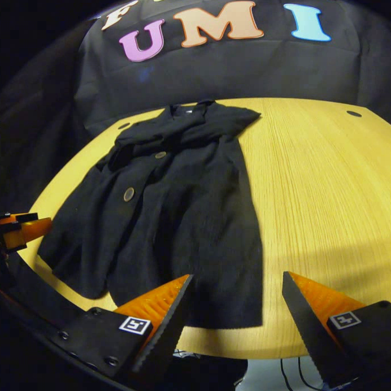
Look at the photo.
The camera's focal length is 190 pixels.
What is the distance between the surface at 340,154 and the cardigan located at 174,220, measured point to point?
0.302 meters

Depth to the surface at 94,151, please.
0.564 meters

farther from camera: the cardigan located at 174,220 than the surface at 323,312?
yes

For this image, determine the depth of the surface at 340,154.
0.250 meters

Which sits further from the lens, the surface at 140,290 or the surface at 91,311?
the surface at 140,290

